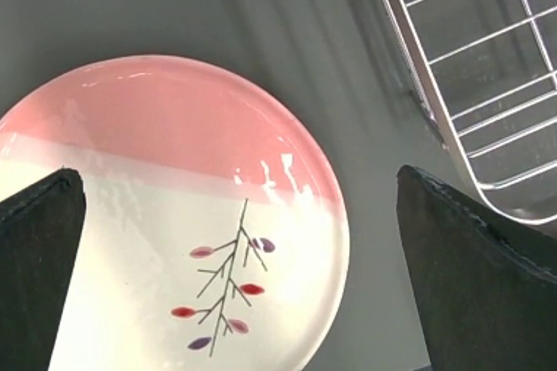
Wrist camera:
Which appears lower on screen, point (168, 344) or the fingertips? Point (168, 344)
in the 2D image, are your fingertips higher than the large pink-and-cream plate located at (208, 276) Yes
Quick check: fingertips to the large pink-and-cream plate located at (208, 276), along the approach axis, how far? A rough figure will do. About 5 cm
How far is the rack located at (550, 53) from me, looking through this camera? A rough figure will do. About 30 cm
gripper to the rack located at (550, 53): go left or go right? Right
